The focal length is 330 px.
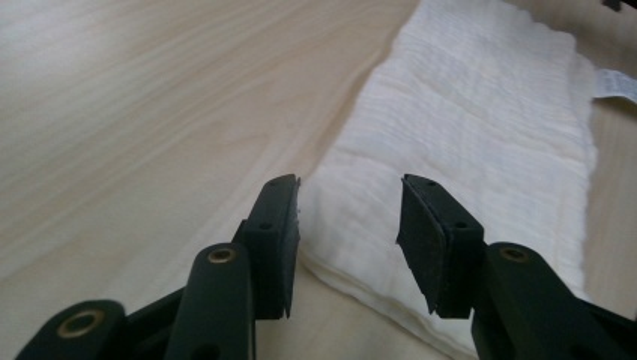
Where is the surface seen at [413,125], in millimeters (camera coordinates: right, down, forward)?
(56, -32, 191)

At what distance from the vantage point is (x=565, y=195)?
0.634ft

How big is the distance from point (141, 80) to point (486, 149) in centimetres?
19.6

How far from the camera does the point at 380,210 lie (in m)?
0.158

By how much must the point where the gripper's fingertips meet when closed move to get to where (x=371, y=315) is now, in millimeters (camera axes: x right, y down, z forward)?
(12, 49, 21)

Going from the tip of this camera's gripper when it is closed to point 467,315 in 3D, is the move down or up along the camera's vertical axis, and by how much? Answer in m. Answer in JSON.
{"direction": "down", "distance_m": 0.025}

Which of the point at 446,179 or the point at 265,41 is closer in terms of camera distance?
the point at 446,179

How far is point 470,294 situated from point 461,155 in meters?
0.131

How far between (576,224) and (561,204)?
0.51 inches

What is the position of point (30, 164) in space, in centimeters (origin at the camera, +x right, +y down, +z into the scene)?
(-11.7, -0.7, 13.1)

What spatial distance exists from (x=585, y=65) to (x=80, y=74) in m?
0.367

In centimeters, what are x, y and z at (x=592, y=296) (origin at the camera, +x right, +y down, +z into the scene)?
(13.9, 5.9, 16.5)

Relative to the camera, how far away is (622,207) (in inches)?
7.92

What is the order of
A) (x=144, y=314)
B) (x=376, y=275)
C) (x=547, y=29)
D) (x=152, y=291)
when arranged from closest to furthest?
(x=144, y=314) < (x=152, y=291) < (x=376, y=275) < (x=547, y=29)

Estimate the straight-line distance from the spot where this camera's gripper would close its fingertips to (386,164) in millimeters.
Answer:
62

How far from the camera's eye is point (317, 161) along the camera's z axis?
6.50 inches

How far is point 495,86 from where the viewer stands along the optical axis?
0.233 m

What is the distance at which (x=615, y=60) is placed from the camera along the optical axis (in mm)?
293

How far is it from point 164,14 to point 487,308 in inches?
8.49

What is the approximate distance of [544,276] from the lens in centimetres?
6.2

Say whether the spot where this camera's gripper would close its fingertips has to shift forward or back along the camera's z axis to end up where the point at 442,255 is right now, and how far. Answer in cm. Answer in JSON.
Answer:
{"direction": "back", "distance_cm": 4.0}

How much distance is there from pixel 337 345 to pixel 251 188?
75 mm

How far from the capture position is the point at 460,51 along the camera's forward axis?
0.801 ft

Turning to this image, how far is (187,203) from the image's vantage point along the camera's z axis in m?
0.138

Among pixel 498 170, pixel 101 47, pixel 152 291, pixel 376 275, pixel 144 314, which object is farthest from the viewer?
pixel 498 170

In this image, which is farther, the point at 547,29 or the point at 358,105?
the point at 547,29

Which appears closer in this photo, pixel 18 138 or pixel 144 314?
pixel 144 314
